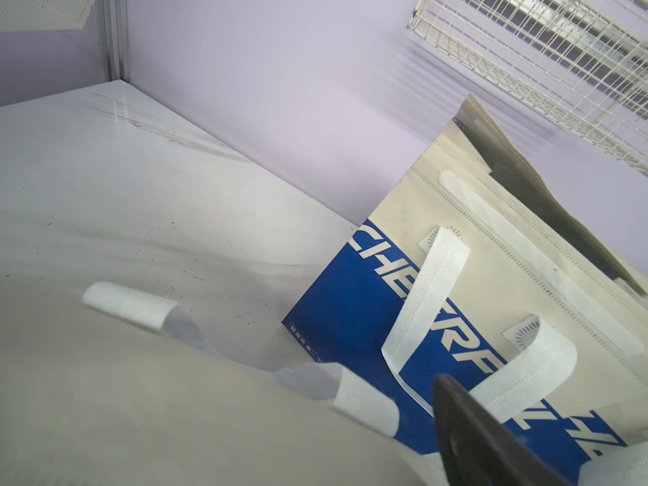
Q1. From the wrist camera view, is the bag at pixel (545, 304) on the gripper's left side?
A1. nope

Q2. Along the approach axis, how far is the bag at pixel (545, 304) ahead of the jaws?
A2. approx. 3.3 inches

